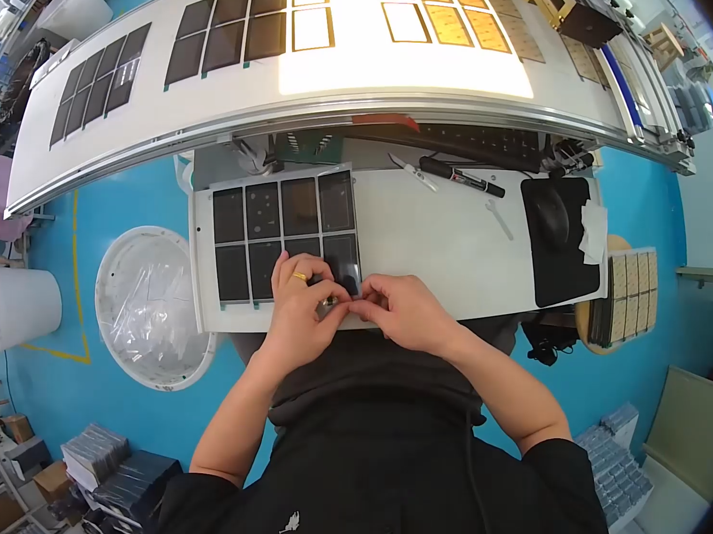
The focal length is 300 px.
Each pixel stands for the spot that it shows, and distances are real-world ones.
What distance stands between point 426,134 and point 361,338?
1.208 feet

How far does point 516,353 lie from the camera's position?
0.822 metres

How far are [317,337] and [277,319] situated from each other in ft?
0.184

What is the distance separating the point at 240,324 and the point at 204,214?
186 millimetres

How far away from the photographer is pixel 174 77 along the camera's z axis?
10.26 inches

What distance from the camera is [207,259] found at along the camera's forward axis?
42.1 centimetres

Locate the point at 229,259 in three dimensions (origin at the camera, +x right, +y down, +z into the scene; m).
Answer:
(-0.193, -0.012, 0.422)

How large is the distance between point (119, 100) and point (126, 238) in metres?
0.470

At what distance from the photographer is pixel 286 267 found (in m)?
0.393

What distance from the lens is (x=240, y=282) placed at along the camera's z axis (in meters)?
0.424

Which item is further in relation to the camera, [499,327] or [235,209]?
[499,327]

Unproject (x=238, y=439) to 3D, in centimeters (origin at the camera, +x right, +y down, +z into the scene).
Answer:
(-16.3, 24.8, 34.3)

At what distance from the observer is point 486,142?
410 millimetres

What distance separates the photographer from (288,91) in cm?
26.5

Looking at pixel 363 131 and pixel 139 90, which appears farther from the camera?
pixel 363 131

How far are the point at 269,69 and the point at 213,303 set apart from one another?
0.349 m

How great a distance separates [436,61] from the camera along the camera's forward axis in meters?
0.268

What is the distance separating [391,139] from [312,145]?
0.398 ft

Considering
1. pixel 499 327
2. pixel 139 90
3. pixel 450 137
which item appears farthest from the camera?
pixel 499 327

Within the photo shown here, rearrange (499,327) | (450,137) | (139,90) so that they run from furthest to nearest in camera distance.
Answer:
1. (499,327)
2. (450,137)
3. (139,90)

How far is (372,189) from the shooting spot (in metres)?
0.422

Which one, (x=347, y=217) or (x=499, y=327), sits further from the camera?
(x=499, y=327)

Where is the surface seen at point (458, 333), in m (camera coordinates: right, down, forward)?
(0.127, 0.081, 0.344)
